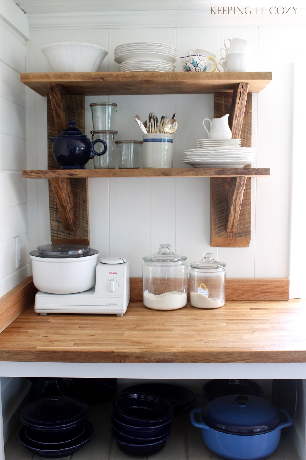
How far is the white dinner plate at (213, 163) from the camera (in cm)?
168.8
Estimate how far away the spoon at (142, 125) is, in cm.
174.3
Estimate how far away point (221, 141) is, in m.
1.665
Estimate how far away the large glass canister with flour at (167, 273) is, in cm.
185.8
